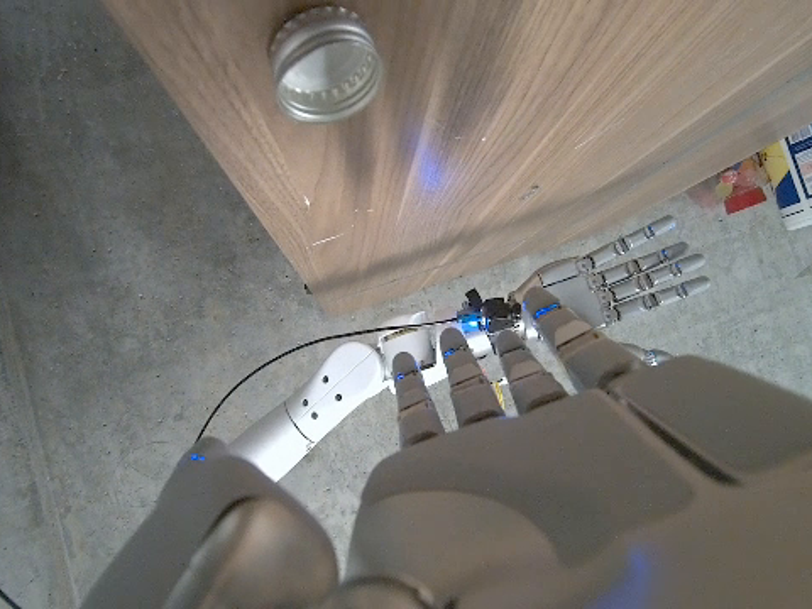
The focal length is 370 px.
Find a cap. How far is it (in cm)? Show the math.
Location: (325, 68)
Edges: (273, 72), (380, 56)
Apparent span = √((380 − 273)² + (72 − 56)²) = 108 px
True span ≈ 3.6 cm
Distance = focal length × true span ÷ apparent span = 370 × 3.6 ÷ 108 = 12.3 cm
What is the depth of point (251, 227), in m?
0.851
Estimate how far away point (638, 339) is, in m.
0.903
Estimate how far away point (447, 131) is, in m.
0.222
